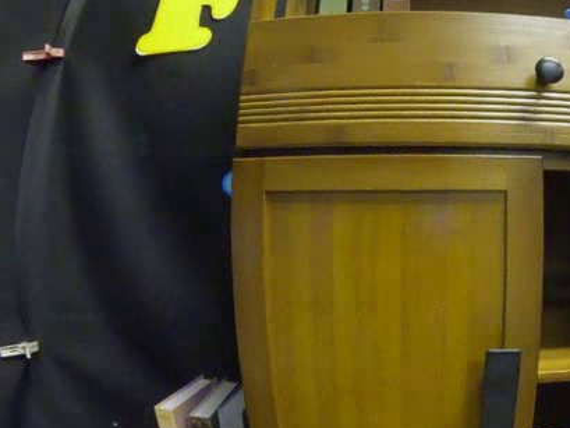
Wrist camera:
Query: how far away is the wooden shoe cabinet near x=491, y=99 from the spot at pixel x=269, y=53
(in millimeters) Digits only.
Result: 213
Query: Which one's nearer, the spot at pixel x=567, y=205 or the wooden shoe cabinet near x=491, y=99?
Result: wooden shoe cabinet near x=491, y=99
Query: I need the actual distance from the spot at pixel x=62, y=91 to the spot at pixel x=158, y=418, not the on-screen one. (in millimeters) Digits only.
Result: 815
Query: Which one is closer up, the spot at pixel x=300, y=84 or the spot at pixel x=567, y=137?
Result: spot at pixel x=567, y=137
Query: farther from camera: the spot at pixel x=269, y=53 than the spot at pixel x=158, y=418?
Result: No
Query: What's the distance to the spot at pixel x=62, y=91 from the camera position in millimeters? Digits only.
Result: 934
